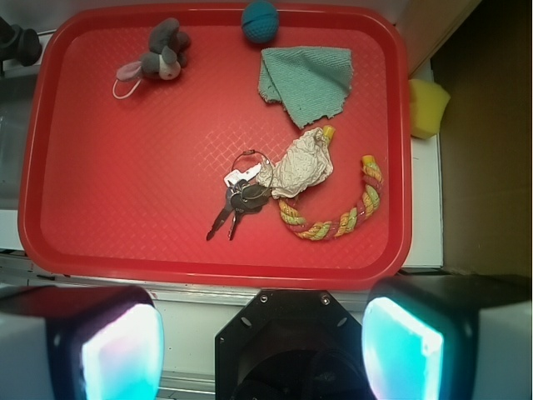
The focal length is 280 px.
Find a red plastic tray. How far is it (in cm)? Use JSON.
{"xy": [50, 234], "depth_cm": 27.4}
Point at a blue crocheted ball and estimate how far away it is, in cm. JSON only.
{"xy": [259, 21], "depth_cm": 26.3}
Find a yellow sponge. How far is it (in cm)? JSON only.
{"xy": [427, 107], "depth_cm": 25.7}
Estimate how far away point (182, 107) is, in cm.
28.2
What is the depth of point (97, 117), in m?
0.282
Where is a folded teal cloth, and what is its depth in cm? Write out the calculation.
Location: (309, 79)
Edge pixels: (305, 47), (305, 126)
Apparent size = 126 - 47 = 79 px
Real size ~ 7.6 cm
Depth = focal length * real size / apparent size = 280 * 7.6 / 79 = 26.9 cm
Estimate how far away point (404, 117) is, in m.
0.258
